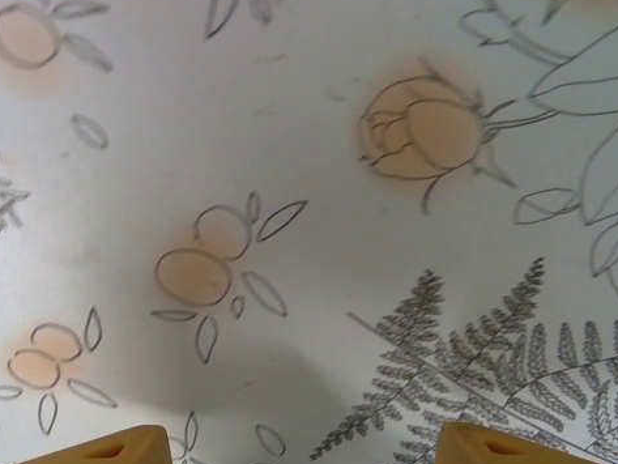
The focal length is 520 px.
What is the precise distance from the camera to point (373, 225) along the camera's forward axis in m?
0.086

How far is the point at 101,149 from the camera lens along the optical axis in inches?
3.08

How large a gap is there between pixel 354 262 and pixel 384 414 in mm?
37

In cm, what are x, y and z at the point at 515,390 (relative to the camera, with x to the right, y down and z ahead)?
(4.2, 3.2, 10.3)

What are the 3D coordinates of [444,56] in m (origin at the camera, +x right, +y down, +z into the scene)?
(0.020, -0.025, 0.076)

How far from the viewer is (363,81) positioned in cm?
7.6

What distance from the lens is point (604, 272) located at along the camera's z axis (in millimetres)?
93

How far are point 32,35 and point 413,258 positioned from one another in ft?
0.219

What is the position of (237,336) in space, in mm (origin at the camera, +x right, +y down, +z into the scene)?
(-13, 19, 94)

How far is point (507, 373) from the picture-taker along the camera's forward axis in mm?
101

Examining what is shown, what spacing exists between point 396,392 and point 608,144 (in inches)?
2.28

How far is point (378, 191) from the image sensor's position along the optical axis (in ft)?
0.274

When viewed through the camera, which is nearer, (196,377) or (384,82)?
(384,82)

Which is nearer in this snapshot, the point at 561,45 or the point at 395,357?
the point at 561,45

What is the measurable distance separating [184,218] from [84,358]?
3.5 cm

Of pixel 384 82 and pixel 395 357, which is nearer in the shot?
pixel 384 82

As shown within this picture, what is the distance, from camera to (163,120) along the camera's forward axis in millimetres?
77

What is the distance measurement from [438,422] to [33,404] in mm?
82

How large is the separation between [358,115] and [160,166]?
3.1 centimetres

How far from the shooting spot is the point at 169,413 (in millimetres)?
101

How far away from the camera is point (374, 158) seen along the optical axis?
0.081 meters
